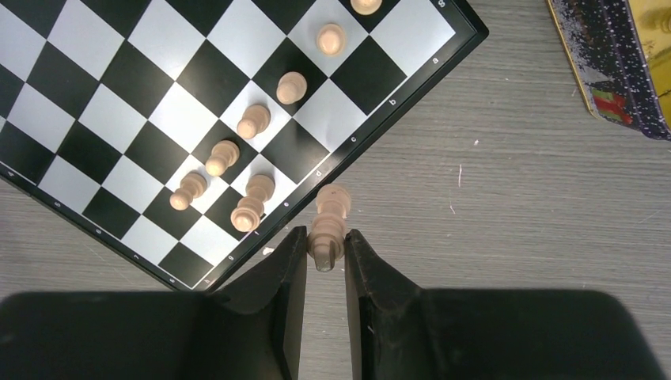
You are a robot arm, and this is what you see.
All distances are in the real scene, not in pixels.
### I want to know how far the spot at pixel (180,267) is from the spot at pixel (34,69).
roughly 15.4 cm

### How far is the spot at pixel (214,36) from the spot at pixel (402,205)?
roughly 16.1 cm

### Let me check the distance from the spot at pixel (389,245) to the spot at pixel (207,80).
roughly 17.0 cm

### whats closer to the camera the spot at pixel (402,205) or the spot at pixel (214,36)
the spot at pixel (214,36)

